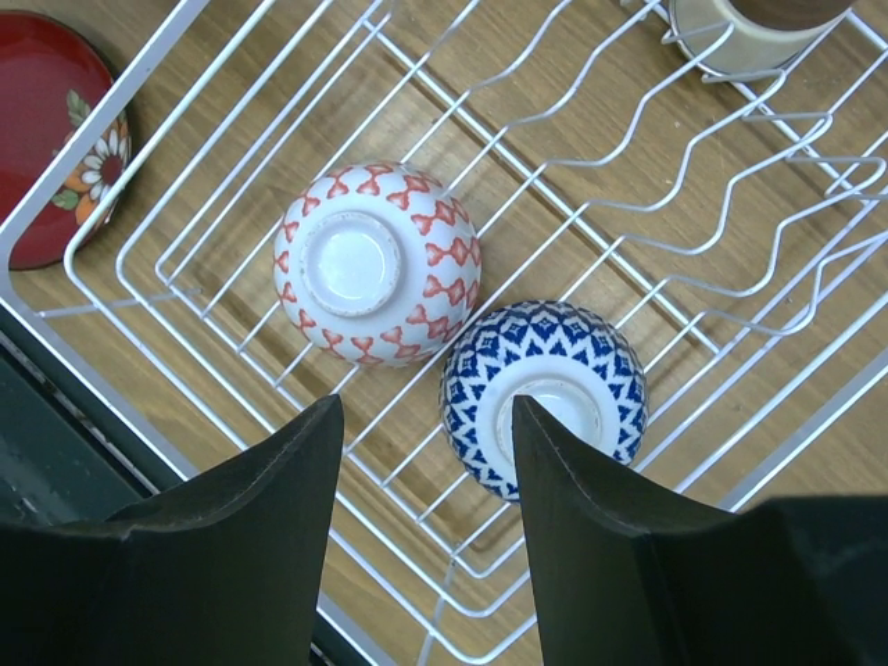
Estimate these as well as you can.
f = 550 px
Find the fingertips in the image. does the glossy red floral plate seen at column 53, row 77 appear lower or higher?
higher

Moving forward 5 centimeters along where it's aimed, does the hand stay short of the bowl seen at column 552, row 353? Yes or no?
yes

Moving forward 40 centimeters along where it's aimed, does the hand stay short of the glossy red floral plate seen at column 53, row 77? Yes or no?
no

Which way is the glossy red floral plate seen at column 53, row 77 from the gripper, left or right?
left

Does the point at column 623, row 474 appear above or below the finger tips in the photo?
below

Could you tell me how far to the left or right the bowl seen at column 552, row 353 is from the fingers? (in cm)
5.7 centimeters to the right

